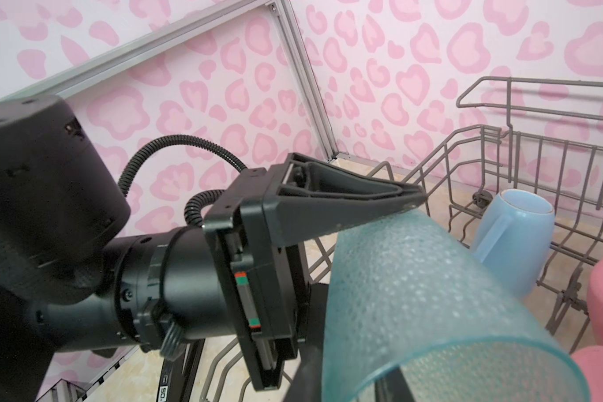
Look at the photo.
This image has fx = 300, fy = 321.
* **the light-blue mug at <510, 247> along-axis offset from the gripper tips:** 206 mm
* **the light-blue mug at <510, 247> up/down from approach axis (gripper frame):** Down 109 mm
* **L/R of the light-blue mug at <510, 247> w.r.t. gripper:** Right
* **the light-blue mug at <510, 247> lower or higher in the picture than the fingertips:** Higher
